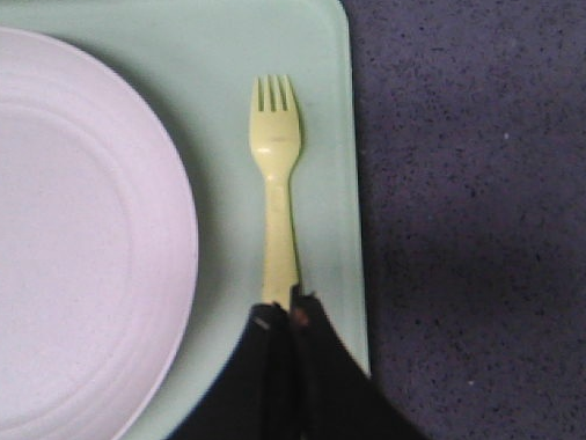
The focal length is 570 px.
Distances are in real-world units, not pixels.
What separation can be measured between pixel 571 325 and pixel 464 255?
58 mm

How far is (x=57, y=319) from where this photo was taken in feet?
0.923

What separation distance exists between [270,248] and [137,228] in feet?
0.225

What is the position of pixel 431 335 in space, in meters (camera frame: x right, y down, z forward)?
(0.066, 0.055, 0.281)

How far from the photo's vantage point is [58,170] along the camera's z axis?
0.956ft

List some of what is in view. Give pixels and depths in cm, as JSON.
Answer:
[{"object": "fork", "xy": [278, 192], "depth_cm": 28.8}, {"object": "plate", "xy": [38, 251], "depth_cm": 28.6}]

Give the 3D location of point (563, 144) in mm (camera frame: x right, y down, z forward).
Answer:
(137, -39, 293)

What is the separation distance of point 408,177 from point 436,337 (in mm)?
79

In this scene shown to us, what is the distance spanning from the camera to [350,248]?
284 mm

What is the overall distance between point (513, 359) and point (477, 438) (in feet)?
0.131

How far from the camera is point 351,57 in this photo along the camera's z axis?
0.989 feet

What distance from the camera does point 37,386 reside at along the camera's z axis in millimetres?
277

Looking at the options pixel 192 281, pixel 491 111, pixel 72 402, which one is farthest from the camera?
pixel 491 111

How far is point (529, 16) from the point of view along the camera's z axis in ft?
0.995

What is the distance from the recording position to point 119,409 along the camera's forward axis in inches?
10.21

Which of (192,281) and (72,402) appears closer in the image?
(192,281)

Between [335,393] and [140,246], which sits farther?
[140,246]

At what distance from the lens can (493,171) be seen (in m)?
0.292
